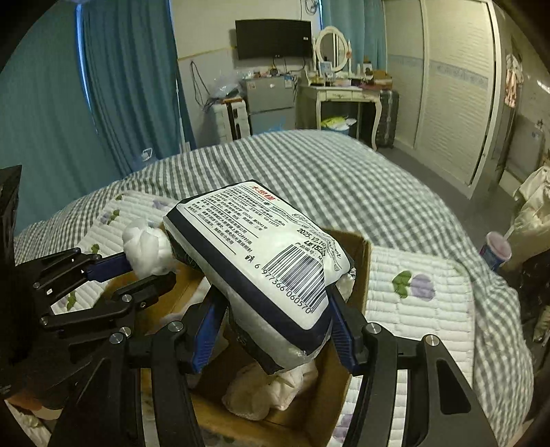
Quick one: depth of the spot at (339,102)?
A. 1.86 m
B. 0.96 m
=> A
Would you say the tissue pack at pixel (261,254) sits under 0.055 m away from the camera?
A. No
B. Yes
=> A
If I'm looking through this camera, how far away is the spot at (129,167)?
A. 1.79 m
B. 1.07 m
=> A
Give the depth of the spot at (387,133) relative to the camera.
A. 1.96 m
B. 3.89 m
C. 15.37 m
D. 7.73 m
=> A
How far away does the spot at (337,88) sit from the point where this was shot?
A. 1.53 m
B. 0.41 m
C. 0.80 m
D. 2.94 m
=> A
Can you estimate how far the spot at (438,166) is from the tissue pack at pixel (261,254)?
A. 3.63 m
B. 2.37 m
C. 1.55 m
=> B
